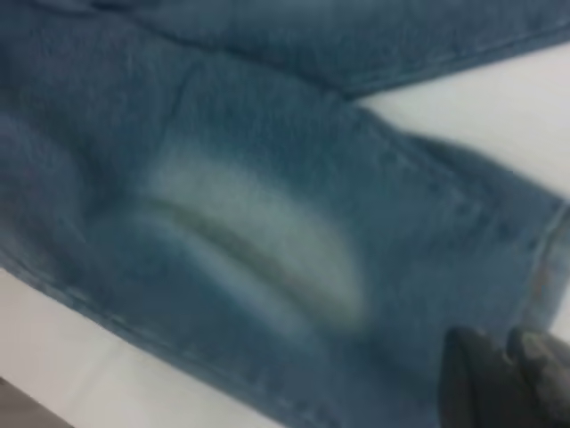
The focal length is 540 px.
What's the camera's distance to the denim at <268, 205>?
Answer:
It's about 0.330 meters away.
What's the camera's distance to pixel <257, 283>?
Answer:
It's about 0.327 meters away.
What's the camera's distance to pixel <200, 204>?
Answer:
It's about 0.342 meters away.
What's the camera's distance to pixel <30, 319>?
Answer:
It's about 0.413 meters away.
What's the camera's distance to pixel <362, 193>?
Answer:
It's about 0.313 meters away.
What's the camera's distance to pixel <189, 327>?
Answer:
It's about 0.340 meters away.
